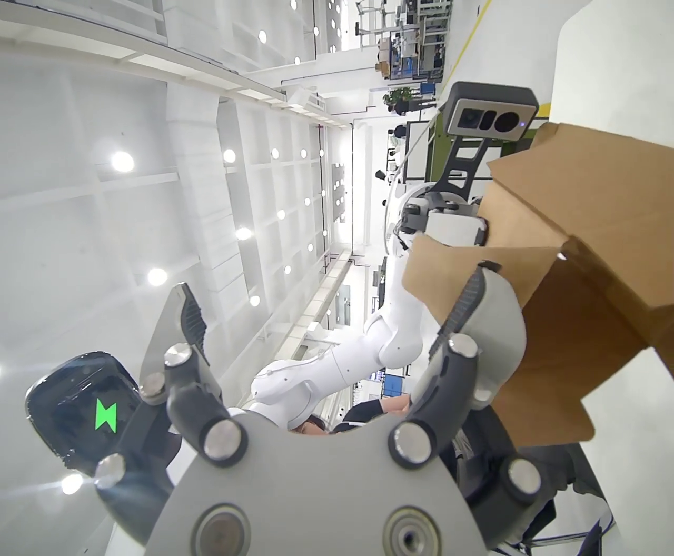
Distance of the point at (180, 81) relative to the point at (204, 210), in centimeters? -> 197.1 cm.
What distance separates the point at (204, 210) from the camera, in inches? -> 171.7 in.
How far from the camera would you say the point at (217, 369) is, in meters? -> 4.645 m.
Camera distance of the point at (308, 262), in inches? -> 266.9 in.
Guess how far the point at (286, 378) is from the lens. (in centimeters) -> 52.0 cm.
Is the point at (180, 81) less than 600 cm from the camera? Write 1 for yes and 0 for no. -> 1
